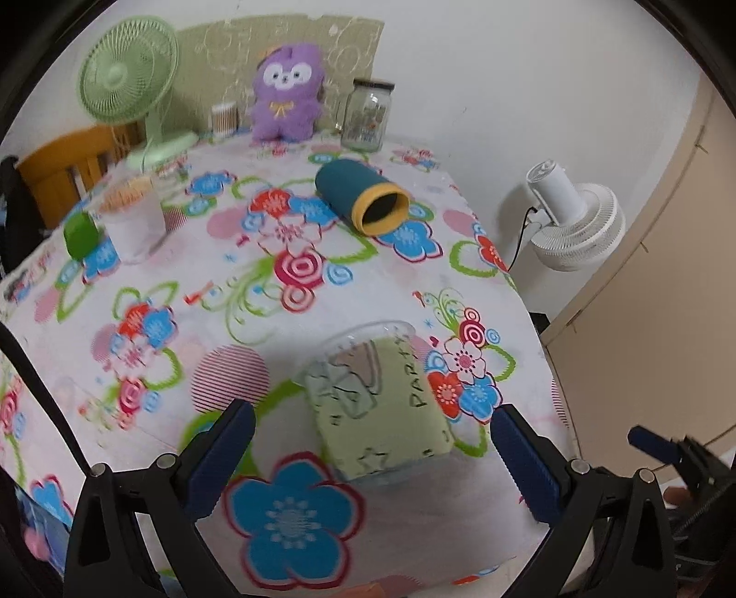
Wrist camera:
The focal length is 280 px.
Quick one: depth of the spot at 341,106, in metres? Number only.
0.482

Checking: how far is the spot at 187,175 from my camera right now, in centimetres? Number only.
33.4

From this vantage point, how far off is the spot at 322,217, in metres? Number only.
0.297

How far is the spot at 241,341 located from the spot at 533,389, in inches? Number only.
9.8

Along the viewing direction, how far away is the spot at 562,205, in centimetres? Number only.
51.3

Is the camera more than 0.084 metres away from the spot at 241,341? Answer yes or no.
Yes.

